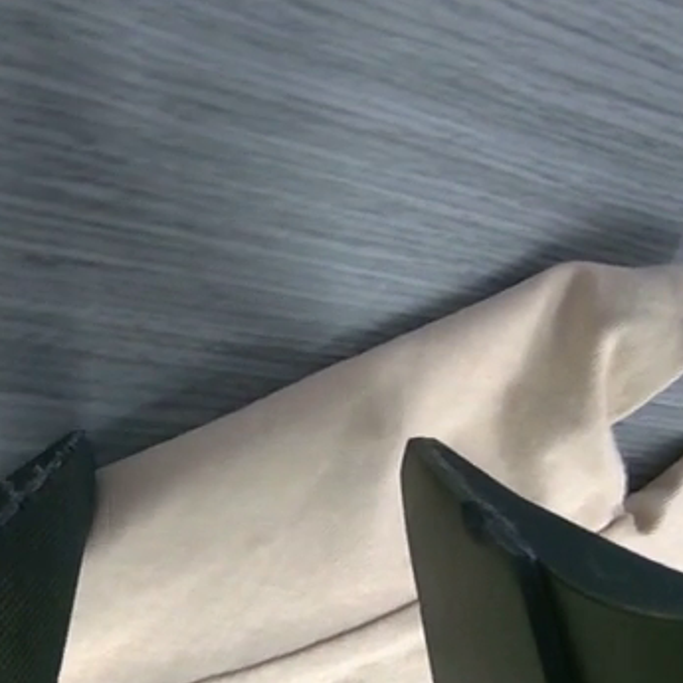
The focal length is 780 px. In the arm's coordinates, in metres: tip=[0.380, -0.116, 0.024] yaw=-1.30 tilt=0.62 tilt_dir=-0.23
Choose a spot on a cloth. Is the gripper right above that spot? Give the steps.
Cloth: pixel (248, 680)
Spot straight below the gripper: (234, 430)
Gap right in the picture ≈ 0.003 m
Gap up in the picture ≈ -0.065 m
Picture right, in the arm's axes = (cos(yaw), sin(yaw)) = (cos(-1.30), sin(-1.30)) = (0.267, -0.964)
Picture up, in the arm's axes = (-sin(yaw), cos(yaw)) = (0.964, 0.267)
Move = gap right * picture right + gap up * picture up = 0.003 * (0.267, -0.964) + (-0.065) * (0.964, 0.267) = (-0.062, -0.020) m
Target = tip + move = (0.380, -0.116) + (-0.062, -0.020) = (0.318, -0.136) m
Length of the move = sqrt((-0.062)^2 + (-0.020)^2) = 0.065 m
Lined up (within 0.02 m)? 0.065 >= 0.02, so no
